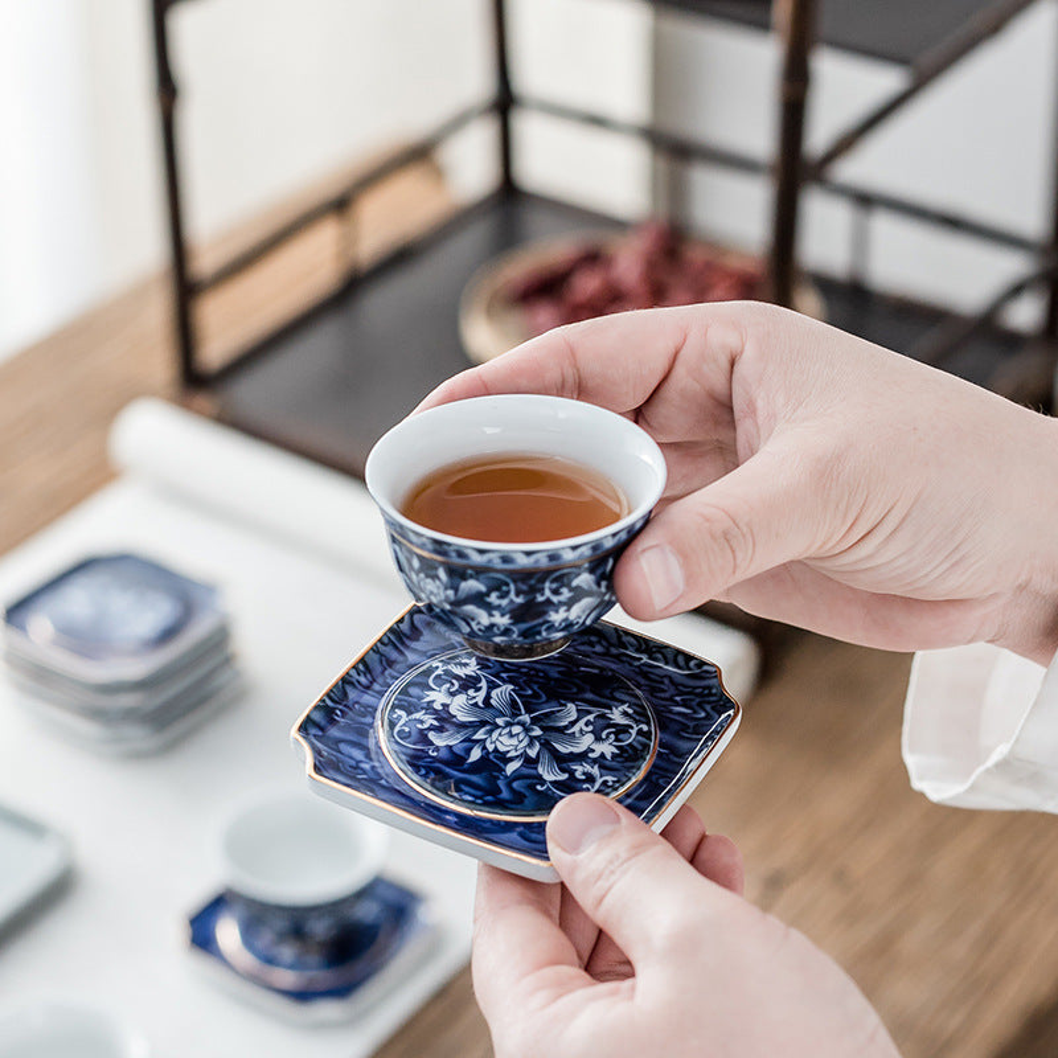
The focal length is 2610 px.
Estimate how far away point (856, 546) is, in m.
0.729
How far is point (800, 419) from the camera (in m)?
0.720
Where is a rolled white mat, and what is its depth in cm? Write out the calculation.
Position in the image: (332, 513)
Edge pixels: (110, 434), (755, 672)
Apparent span = sqrt((755 - 110)^2 + (672 - 434)^2) = 688 px
Real span ≈ 29.5 cm
Depth = focal length * real span / apparent span = 2610 * 29.5 / 688 = 111.9 cm
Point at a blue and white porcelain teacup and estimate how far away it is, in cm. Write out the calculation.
Position in the image: (513, 574)
Edge pixels: (434, 614), (606, 410)
Apparent span = sqrt((606 - 434)^2 + (614 - 410)^2) = 267 px
Real span ≈ 6.8 cm
Depth = focal length * real span / apparent span = 2610 * 6.8 / 267 = 66.5 cm
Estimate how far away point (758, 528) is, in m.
0.674
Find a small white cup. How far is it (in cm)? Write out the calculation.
Position in the image: (300, 852)
Edge pixels: (221, 853), (385, 851)
Apparent span = sqrt((385 - 221)^2 + (853 - 851)^2) = 164 px
Real span ≈ 5.8 cm
Depth = focal length * real span / apparent span = 2610 * 5.8 / 164 = 92.3 cm
